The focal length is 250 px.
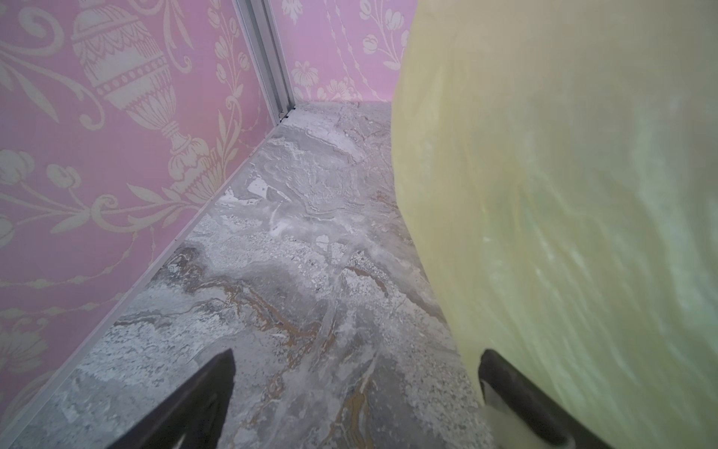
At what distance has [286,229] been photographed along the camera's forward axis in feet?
0.762

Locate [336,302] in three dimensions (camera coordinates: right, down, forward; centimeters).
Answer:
(-1.5, 5.5, 18.0)

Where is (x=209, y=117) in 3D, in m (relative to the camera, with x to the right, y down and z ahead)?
(-0.195, -0.127, 0.335)

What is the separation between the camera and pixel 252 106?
0.406m

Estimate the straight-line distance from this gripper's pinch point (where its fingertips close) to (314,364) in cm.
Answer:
7.3

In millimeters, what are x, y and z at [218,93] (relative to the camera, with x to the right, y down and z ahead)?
(-187, -161, 343)

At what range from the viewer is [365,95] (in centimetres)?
42.3

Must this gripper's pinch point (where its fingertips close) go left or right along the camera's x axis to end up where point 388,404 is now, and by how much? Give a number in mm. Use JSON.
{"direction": "right", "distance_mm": 18}

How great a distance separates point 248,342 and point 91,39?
271 millimetres

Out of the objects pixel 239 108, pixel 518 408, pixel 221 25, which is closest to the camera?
pixel 518 408

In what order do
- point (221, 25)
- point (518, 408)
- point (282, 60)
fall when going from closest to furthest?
1. point (518, 408)
2. point (221, 25)
3. point (282, 60)

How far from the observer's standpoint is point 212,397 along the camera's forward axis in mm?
84

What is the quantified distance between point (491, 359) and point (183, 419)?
9.7 cm

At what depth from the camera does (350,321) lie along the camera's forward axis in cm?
17.0

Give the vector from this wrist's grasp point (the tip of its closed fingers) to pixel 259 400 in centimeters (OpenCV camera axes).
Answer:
(-5.5, 4.6, 5.1)

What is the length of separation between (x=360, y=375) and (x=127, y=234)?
0.883 feet

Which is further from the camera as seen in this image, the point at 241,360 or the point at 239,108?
the point at 239,108

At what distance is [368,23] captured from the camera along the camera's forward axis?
35.5 centimetres

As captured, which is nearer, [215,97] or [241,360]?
[241,360]

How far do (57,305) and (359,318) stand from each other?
0.257 meters

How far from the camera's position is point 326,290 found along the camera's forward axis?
0.616ft

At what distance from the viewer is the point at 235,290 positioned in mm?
195

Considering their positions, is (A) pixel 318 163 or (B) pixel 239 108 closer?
(A) pixel 318 163

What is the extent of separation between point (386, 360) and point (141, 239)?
0.921ft

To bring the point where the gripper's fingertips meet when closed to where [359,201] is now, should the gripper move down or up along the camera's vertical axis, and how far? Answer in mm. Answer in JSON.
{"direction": "up", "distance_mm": 68}

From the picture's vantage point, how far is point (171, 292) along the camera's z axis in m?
0.200

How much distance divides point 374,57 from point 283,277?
340 mm
